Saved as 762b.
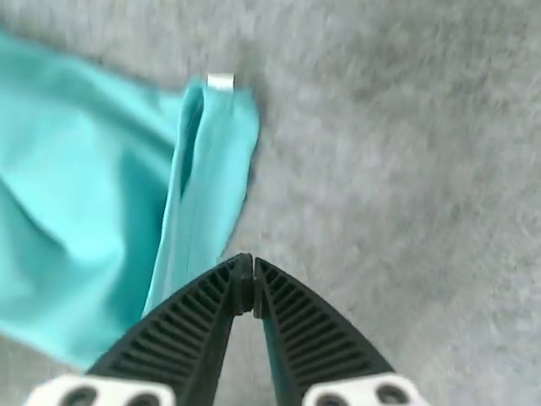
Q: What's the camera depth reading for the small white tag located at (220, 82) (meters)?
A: 0.206 meters
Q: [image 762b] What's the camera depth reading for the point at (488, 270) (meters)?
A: 0.237 meters
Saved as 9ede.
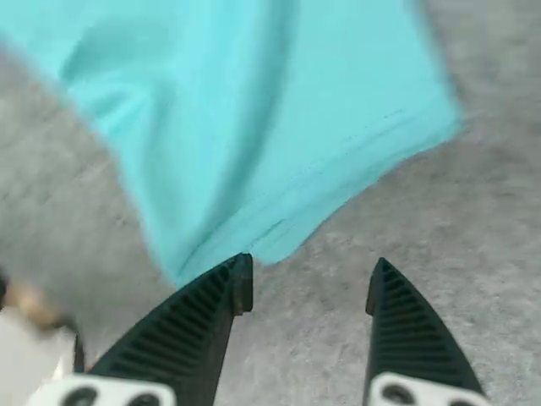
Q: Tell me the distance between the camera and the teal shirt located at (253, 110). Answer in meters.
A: 0.188 meters
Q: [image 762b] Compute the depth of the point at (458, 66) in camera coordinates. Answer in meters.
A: 0.202 meters
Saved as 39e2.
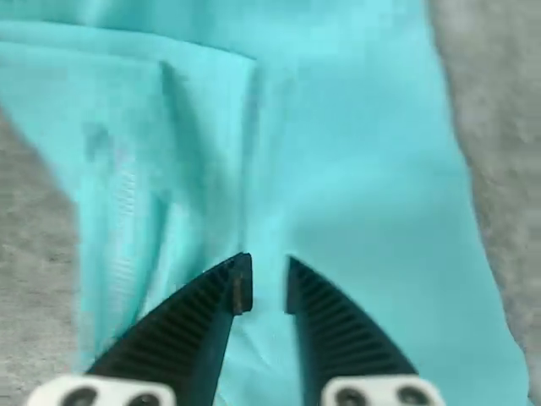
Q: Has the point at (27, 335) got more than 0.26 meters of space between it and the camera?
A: Nope
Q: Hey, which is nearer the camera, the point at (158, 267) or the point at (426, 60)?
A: The point at (426, 60)
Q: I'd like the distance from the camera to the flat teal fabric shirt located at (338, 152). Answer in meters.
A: 0.140 meters
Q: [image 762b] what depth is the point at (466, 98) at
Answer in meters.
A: 0.207 meters
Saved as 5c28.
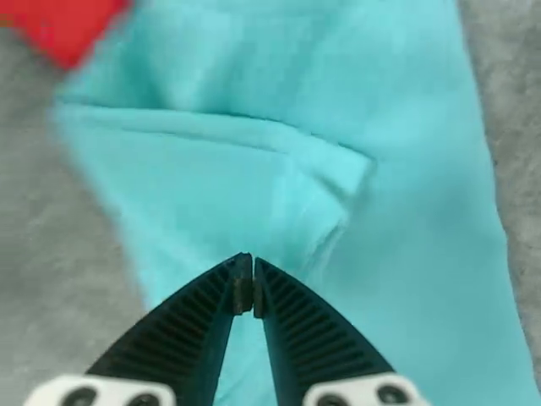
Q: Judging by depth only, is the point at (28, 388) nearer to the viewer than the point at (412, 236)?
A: Nope
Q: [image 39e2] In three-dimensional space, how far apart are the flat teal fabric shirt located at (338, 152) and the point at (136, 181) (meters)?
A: 0.080 meters
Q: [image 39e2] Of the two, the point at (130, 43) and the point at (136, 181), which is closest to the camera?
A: The point at (130, 43)
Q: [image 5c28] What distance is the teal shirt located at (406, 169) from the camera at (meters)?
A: 0.132 meters
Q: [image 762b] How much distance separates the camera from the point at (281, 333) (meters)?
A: 0.093 meters
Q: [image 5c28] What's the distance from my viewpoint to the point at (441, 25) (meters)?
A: 0.117 meters
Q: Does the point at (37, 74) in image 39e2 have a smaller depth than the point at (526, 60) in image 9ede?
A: Yep
